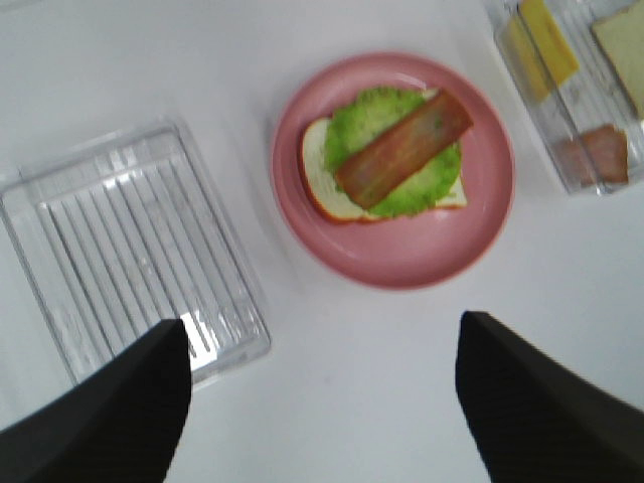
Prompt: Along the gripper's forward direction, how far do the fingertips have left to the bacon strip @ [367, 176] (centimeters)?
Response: Roughly 29.1 cm.

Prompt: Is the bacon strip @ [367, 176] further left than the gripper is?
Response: nope

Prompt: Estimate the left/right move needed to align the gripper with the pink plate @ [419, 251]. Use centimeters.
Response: Maybe 9.1 cm to the right.

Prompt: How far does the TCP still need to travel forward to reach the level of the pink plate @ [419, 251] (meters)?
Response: Approx. 0.292 m.

